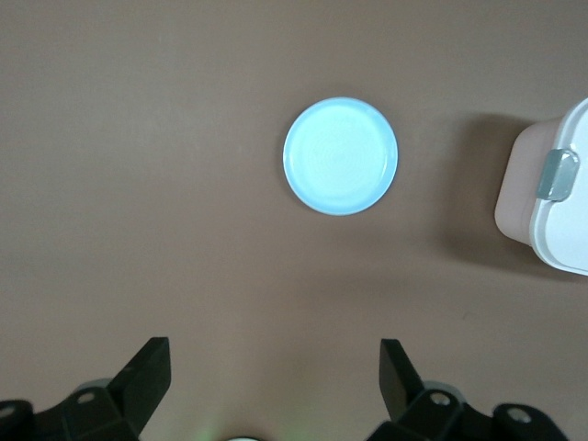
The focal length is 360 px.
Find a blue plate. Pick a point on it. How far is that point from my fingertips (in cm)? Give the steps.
Where the fingertips would meet: pixel (274, 359), depth ≈ 16.4 cm
Blue plate: pixel (340, 147), depth ≈ 58.6 cm
Forward = object depth - fingertip depth = 58.6 - 16.4 = 42.2 cm
Right of the fingertips ≈ 8.2 cm
Down from the fingertips ≈ -18.9 cm
Straight-line distance = √(forward² + right² + down²) = √(42.2² + 8.2² + (-18.9)²) = 47.0 cm
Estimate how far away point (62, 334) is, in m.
0.62
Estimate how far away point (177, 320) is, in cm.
62.7
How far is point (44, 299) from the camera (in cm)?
61.3
